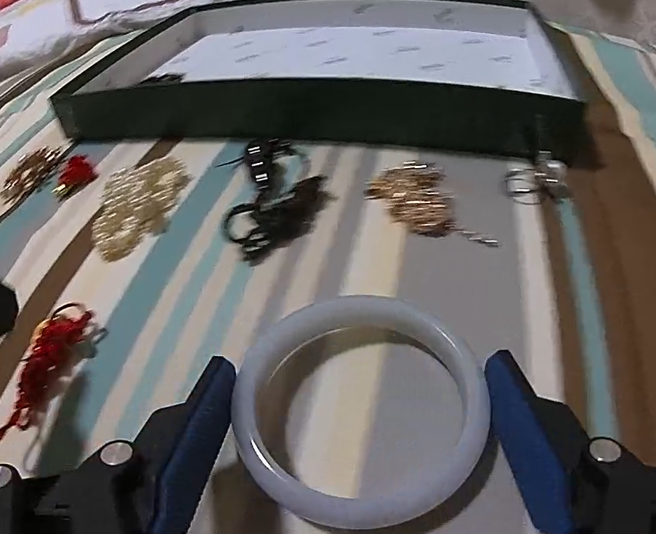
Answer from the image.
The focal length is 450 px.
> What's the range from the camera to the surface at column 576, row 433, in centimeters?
That's 8 centimeters.
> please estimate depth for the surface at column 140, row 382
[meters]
Around 0.14 meters.
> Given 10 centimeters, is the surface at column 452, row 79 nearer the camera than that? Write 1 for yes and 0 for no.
0
